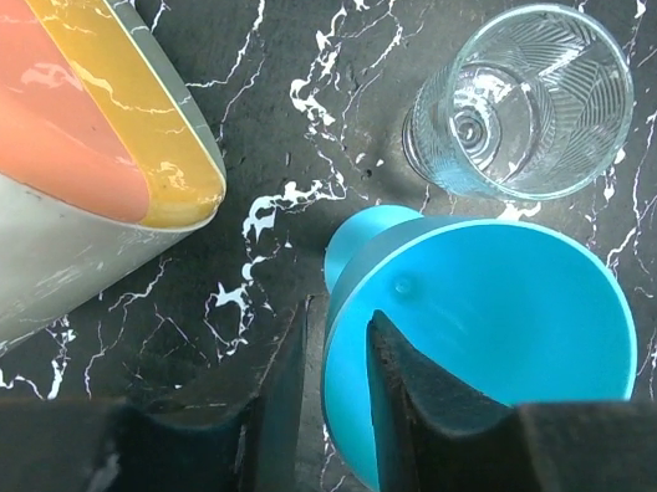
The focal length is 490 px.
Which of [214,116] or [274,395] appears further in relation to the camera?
[214,116]

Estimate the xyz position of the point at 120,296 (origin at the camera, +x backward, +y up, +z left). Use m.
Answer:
(-0.287, -0.030, 0.122)

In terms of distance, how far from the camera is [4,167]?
74 mm

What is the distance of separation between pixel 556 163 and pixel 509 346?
0.08 metres

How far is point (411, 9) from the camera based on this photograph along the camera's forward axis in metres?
0.27

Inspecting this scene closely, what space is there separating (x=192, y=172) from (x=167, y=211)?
0.03 meters

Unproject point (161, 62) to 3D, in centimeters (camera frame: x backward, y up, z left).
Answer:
(-21.6, 8.0, 7.3)

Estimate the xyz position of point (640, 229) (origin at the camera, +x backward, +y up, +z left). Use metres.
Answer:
(-0.289, 0.010, -0.189)

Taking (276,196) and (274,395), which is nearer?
(274,395)

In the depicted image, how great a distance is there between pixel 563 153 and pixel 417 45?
11.7 centimetres

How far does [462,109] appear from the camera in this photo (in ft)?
0.87

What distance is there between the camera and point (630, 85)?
166 millimetres

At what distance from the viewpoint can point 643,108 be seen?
0.28 metres

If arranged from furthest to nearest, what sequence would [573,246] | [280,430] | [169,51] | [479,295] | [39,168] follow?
[169,51] > [479,295] > [573,246] > [280,430] > [39,168]

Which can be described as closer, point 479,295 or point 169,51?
point 479,295

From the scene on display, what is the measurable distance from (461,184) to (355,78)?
0.11 metres

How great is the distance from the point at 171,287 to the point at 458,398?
9.25 inches

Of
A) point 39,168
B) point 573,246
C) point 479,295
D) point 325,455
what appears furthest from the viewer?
point 325,455

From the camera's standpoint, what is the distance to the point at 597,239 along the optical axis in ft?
0.95

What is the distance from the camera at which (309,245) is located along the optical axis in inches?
11.25

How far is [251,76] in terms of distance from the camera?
27.4 centimetres

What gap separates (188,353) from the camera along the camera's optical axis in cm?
29.1

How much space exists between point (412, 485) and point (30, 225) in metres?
0.07
